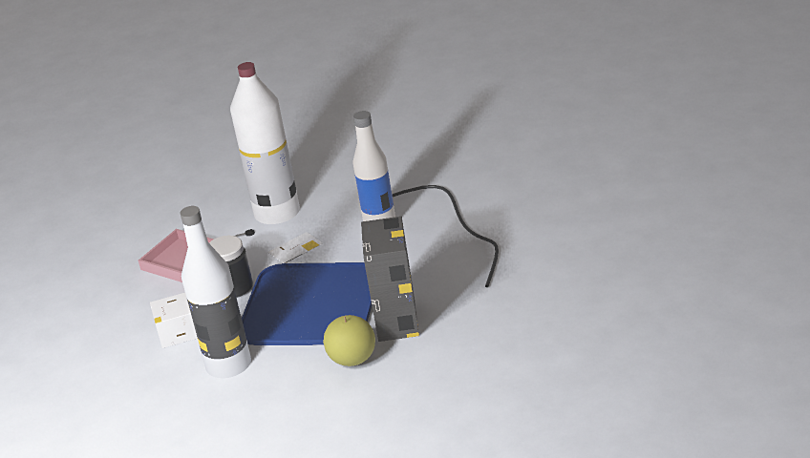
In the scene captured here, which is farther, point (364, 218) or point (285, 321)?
point (364, 218)

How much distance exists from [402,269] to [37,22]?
1703 millimetres

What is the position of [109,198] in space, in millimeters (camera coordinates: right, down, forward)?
(-584, -59, 2838)

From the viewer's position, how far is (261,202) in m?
2.664

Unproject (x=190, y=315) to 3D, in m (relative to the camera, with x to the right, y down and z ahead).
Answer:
(-0.357, 0.144, 2.395)

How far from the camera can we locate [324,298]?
2.467 meters

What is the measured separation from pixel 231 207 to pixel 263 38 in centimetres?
71.8

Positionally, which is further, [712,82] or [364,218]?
[712,82]

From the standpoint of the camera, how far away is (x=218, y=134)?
2.999m

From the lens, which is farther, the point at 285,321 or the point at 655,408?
the point at 285,321

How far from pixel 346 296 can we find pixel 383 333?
0.148 m

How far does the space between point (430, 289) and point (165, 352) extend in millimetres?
458

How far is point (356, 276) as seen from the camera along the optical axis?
250.9 centimetres

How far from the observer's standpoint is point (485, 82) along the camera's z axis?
3.035m

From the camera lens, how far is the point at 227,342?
2.289 meters

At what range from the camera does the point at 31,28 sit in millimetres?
3566

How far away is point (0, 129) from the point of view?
314.2cm
